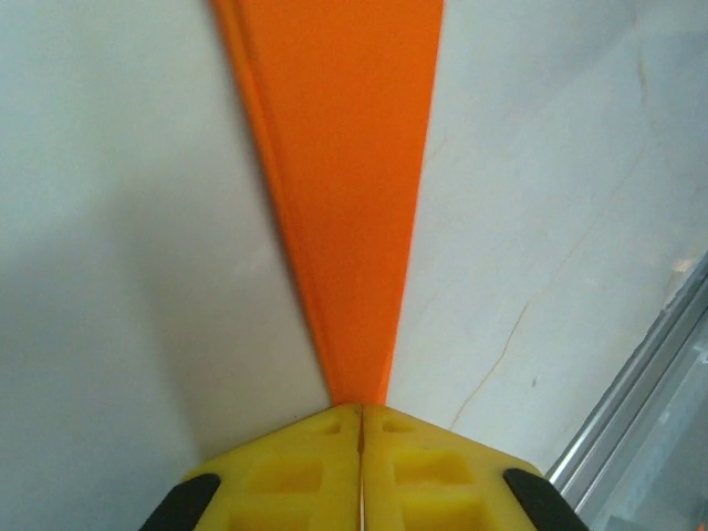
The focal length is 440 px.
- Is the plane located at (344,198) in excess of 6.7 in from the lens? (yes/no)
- no
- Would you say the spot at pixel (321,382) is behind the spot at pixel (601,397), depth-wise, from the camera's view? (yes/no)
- no
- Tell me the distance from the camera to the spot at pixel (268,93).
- approx. 2.5 in
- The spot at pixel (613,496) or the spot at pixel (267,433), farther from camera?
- the spot at pixel (613,496)
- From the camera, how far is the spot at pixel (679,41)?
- approx. 5.5 in
